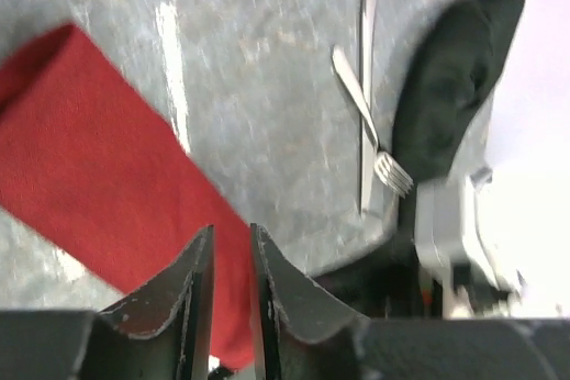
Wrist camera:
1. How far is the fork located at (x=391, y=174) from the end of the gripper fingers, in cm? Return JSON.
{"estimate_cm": 36.1}
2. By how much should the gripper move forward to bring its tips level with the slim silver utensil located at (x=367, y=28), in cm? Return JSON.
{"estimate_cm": 26.3}
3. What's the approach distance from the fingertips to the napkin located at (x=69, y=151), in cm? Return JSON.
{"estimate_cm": 5.9}
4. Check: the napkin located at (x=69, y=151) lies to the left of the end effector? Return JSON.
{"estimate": true}
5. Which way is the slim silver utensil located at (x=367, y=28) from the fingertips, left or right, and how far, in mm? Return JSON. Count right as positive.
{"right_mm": 118}
